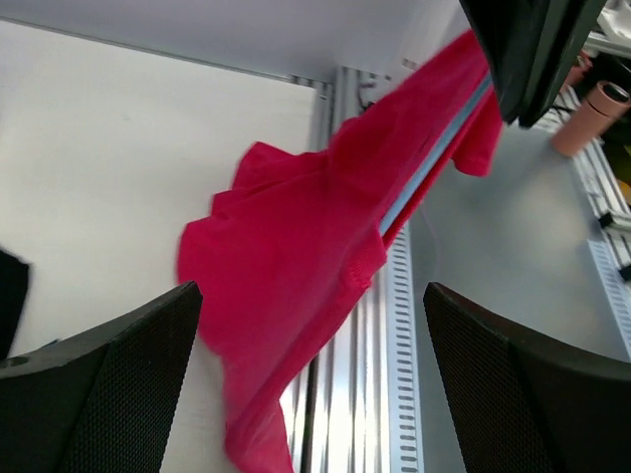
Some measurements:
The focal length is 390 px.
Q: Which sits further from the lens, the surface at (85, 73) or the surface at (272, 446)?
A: Of the surface at (272, 446) and the surface at (85, 73), the camera is farther from the surface at (85, 73).
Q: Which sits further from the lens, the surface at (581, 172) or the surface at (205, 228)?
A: Of the surface at (205, 228) and the surface at (581, 172), the camera is farther from the surface at (581, 172).
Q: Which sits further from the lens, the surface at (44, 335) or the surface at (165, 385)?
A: Of the surface at (165, 385) and the surface at (44, 335), the camera is farther from the surface at (44, 335).
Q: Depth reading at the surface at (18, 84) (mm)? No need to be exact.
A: In this image, the depth of the surface at (18, 84) is roughly 615 millimetres.
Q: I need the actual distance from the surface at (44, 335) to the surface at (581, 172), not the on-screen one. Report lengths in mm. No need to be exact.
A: A straight line from the surface at (44, 335) to the surface at (581, 172) would be 942 millimetres long.
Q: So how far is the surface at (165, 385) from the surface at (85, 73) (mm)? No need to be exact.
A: A straight line from the surface at (165, 385) to the surface at (85, 73) would be 717 millimetres long.
